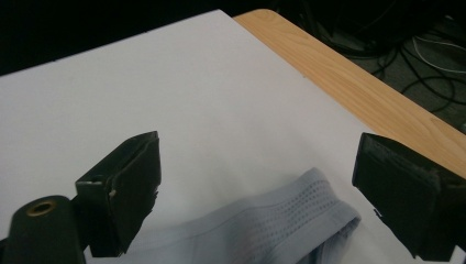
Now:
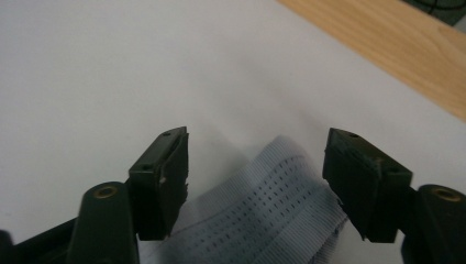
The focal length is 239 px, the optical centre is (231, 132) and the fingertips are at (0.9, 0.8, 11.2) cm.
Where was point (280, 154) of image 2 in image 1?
[314, 178]
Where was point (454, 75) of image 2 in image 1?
[441, 153]
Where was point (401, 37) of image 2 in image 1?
[402, 121]
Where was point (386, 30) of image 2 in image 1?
[391, 113]
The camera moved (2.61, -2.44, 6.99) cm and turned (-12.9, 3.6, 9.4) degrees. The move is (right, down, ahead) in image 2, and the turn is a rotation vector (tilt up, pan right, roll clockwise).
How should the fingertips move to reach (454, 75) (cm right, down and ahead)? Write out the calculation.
Match in image 1: (441, 153)
Lens distortion: small
Corrected for the turn = (441, 153) rotated by (12.9, -3.6, -9.4) degrees = (416, 67)
Disparity in x = 416 - 454 = -38 px
Pixels from centre = 416 - 231 = 185 px
Depth = (focal length * move right - pixels from centre * move ahead) / disparity = (239 * 2.61 - 185 * 6.99) / (-38) = (623.79 - 1293.15) / (-38) = -669.36 / (-38) = 17.6 cm
Right of the camera = (x - centre x) * depth / focal length = (454 - 231) * 17.6 / 239 = 16.4 cm
Down from the camera = (y - centre y) * depth / focal length = (75 - 132) * 17.6 / 239 = -4.2 cm
Offset = (right, down, depth) - fingertips = (16.4, -4.2, 17.6) - (0.9, 0.8, 11.2) = (15.5, -5.0, 6.4) cm
Between the fingers? no
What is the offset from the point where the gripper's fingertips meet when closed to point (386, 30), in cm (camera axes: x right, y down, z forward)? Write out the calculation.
Match in image 1: (391, 113)
Lens distortion: small
Corrected for the turn = (391, 113) rotated by (12.9, -3.6, -9.4) degrees = (369, 33)
Disparity in x = 369 - 386 = -17 px
Pixels from centre = 369 - 231 = 138 px
Depth = (focal length * move right - pixels from centre * move ahead) / disparity = (239 * 2.61 - 138 * 6.99) / (-17) = (623.79 - 964.62) / (-17) = -340.83 / (-17) = 20.0 cm
Right of the camera = (x - centre x) * depth / focal length = (386 - 231) * 20.0 / 239 = 13.0 cm
Down from the camera = (y - centre y) * depth / focal length = (30 - 132) * 20.0 / 239 = -8.5 cm
Offset = (right, down, depth) - fingertips = (13.0, -8.5, 20.0) - (0.9, 0.8, 11.2) = (12.1, -9.3, 8.8) cm
Between the fingers? no
